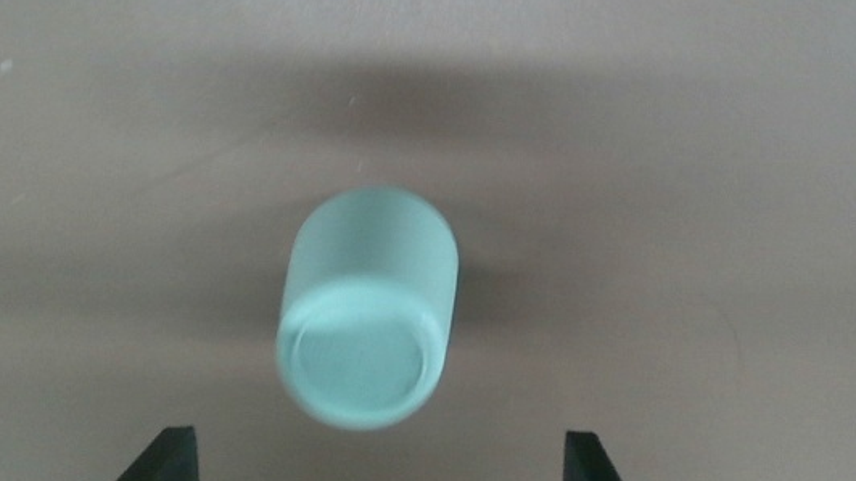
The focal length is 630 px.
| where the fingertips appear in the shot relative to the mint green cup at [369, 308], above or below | below |
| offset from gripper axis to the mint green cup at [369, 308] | left by 0.8 centimetres and up by 2.7 centimetres |
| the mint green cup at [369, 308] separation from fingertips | 5.0 centimetres |
